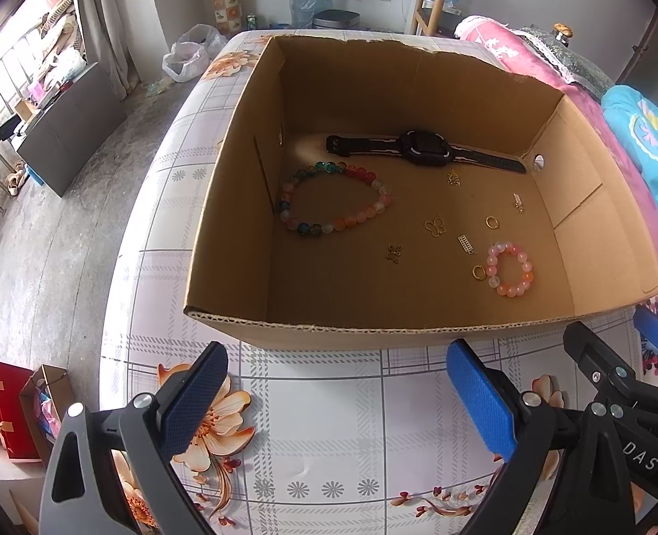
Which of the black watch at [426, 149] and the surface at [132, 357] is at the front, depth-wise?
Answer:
It looks like the surface at [132, 357] is nearer.
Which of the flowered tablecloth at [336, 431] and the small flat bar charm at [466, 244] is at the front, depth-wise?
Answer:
It looks like the flowered tablecloth is nearer.
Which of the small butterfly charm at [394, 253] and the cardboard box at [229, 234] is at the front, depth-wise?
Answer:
It looks like the cardboard box is nearer.
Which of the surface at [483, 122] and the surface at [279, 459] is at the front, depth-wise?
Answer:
It looks like the surface at [279, 459] is nearer.
